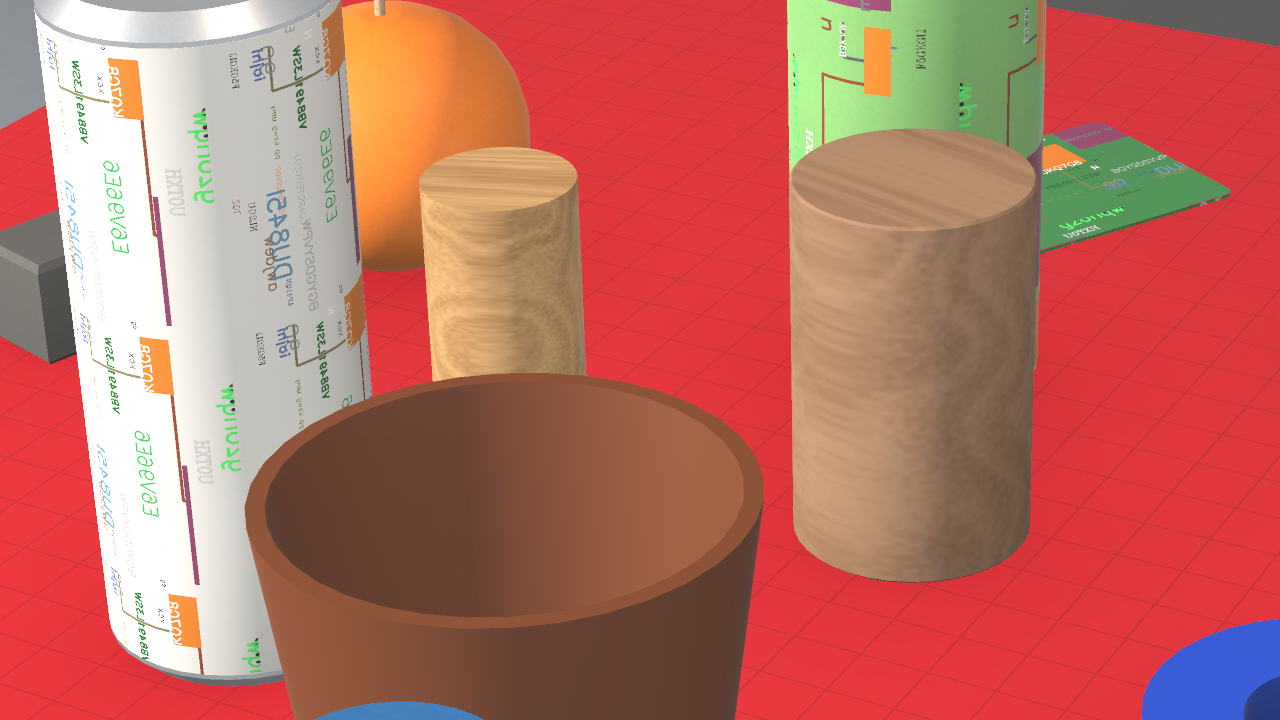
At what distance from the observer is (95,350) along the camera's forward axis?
0.592 meters

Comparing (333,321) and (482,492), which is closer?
(482,492)

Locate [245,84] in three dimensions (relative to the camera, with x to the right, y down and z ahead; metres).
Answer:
(-0.067, -0.047, 0.562)

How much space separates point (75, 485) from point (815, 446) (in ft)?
0.522

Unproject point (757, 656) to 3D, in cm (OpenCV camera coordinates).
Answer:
(2.2, 5.6, 62.2)

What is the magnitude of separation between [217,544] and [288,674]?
10.9 centimetres

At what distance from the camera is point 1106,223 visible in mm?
786

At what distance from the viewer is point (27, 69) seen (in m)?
2.887

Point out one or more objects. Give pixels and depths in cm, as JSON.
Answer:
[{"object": "cylinder", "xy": [912, 352], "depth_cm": 62.0}]

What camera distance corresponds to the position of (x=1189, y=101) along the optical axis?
852mm

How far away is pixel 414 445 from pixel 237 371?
2.64 inches

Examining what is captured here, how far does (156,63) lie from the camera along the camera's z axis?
55.7 cm

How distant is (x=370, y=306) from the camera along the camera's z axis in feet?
2.495

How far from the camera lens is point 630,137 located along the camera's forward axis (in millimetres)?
843

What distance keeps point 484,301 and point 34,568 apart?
0.388 ft

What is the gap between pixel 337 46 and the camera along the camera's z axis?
57.8cm

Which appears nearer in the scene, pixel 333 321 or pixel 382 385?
pixel 333 321

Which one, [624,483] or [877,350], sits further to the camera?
[877,350]
